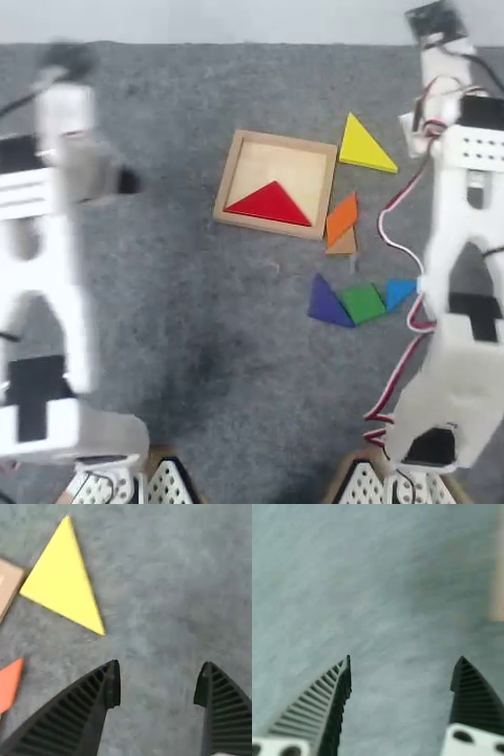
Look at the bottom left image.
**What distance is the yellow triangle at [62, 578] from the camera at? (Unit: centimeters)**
22.8 cm.

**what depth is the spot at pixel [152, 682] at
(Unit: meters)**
0.244 m.

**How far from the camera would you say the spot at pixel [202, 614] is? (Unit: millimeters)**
256 mm.

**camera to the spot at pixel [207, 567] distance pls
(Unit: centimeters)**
26.0 cm.

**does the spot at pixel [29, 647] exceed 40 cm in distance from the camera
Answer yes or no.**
No.

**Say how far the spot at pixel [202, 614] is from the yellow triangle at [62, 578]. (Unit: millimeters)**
121 mm.

